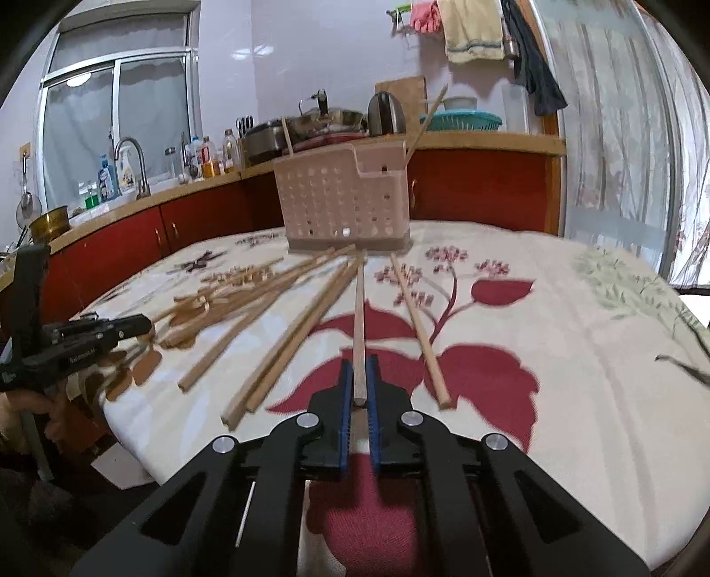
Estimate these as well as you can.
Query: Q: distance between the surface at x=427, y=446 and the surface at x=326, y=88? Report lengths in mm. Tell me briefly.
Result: The surface at x=427, y=446 and the surface at x=326, y=88 are 1636 millimetres apart.
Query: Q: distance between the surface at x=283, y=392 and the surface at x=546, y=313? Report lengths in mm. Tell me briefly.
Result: The surface at x=283, y=392 and the surface at x=546, y=313 are 213 millimetres apart.
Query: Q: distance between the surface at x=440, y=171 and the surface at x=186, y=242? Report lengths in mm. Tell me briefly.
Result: The surface at x=440, y=171 and the surface at x=186, y=242 are 896 millimetres apart.
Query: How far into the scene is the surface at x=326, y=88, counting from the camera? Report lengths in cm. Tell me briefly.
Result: The distance between the lens and the surface at x=326, y=88 is 115.9 centimetres.
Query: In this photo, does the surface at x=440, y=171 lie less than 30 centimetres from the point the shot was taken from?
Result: no
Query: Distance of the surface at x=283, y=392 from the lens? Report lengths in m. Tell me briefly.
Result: The range from the camera to the surface at x=283, y=392 is 0.156 metres.
